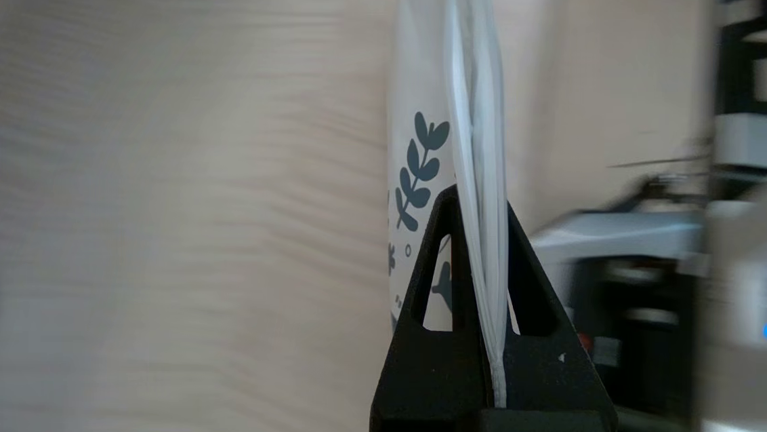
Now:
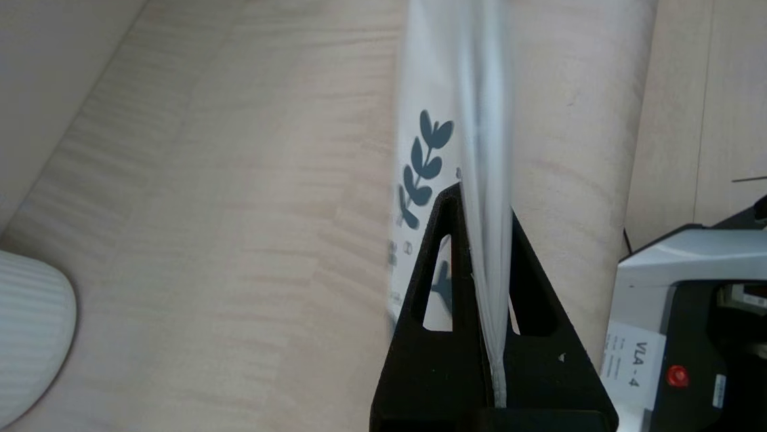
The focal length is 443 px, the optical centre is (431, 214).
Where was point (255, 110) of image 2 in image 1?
[191, 88]
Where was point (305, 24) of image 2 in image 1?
[239, 6]
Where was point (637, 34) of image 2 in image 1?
[545, 34]
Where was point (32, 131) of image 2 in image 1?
out of view
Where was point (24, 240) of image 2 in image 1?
out of view
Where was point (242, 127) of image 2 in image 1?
[177, 103]
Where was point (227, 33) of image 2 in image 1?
[153, 9]
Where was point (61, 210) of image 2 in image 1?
out of view
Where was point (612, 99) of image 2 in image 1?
[527, 87]
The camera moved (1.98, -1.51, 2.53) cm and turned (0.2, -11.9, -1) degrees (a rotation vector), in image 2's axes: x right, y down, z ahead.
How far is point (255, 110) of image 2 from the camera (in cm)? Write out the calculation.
Same point in image 1: (191, 88)
Lens distortion: small
Corrected for the turn = (191, 88) rotated by (-0.2, 11.9, 1) degrees = (301, 97)
Shift in x = 301 − 255 = 46 px
Pixels from centre = 301 − 431 = -130 px
Depth = (focal length × move right − pixels from centre × move ahead) / shift = (443 × 1.98 − (-130) × 2.53) / 46 = (877.14 − (-328.9)) / 46 = 1206.04 / 46 = 26.2 cm
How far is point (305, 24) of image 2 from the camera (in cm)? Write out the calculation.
Same point in image 1: (239, 6)
Lens distortion: small
Corrected for the turn = (239, 6) rotated by (-0.2, 11.9, 1) degrees = (344, 19)
Shift in x = 344 − 305 = 39 px
Pixels from centre = 344 − 431 = -87 px
Depth = (focal length × move right − pixels from centre × move ahead) / shift = (443 × 1.98 − (-87) × 2.53) / 39 = (877.14 − (-220.11)) / 39 = 1097.25 / 39 = 28.1 cm
